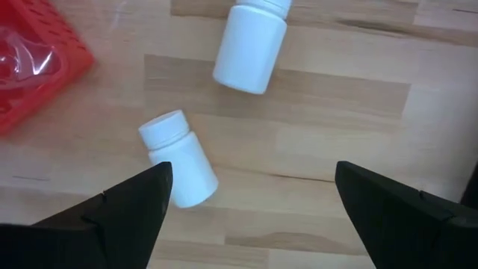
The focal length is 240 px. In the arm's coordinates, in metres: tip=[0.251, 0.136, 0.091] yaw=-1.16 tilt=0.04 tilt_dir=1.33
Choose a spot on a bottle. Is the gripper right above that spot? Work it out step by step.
Bottle: at (255, 32)
Going straight down, the gripper lands at: (254, 115)
Error right in the picture: about -0.002 m
Error up in the picture: about 0.063 m
Picture right, in the arm's axes = (cos(yaw), sin(yaw)) = (cos(-1.16), sin(-1.16)) = (0.399, -0.917)
Picture up, in the arm's axes = (-sin(yaw), cos(yaw)) = (0.917, 0.399)
Move = error right * picture right + error up * picture up = -0.002 * (0.399, -0.917) + 0.063 * (0.917, 0.399) = (0.057, 0.027) m
Target = tip + move = (0.251, 0.136) + (0.057, 0.027) = (0.308, 0.163) m
Length of the move = sqrt(0.057^2 + 0.027^2) = 0.063 m
Lined up (within 0.02 m)? 0.063 >= 0.02, so no
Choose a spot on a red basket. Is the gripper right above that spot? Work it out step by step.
Red basket: at (28, 16)
Going straight down, the gripper lands at: (254, 115)
Error right in the picture: about -0.153 m
Error up in the picture: about 0.073 m
Picture right, in the arm's axes = (cos(yaw), sin(yaw)) = (cos(-1.16), sin(-1.16)) = (0.399, -0.917)
Picture up, in the arm's axes = (-sin(yaw), cos(yaw)) = (0.917, 0.399)
Move = error right * picture right + error up * picture up = -0.153 * (0.399, -0.917) + 0.073 * (0.917, 0.399) = (0.006, 0.169) m
Target = tip + move = (0.251, 0.136) + (0.006, 0.169) = (0.257, 0.305) m
Length of the move = sqrt(0.006^2 + 0.169^2) = 0.169 m
Lined up (within 0.02 m)? 0.169 >= 0.02, so no
